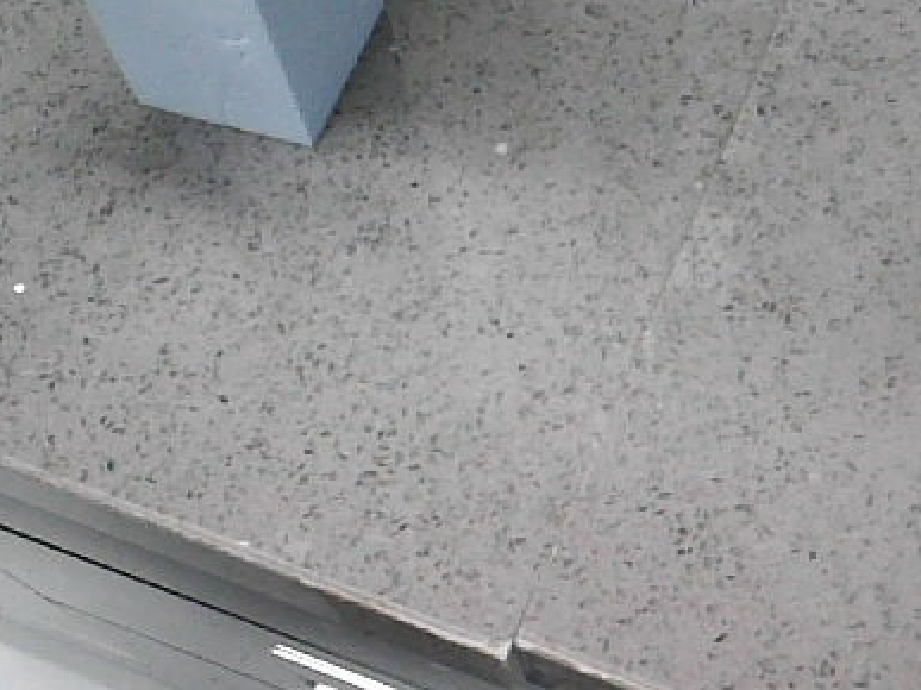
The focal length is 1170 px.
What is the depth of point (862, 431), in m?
0.303
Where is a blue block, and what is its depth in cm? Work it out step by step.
Pixel: (229, 32)
Edge pixels: (108, 41), (365, 41)
Span in the image = 365 - 108 = 257 px
Actual span ≈ 7.5 cm
Depth = focal length × actual span / span in the image = 1170 × 7.5 / 257 = 34.1 cm
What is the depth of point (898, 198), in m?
0.329
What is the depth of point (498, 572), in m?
0.297
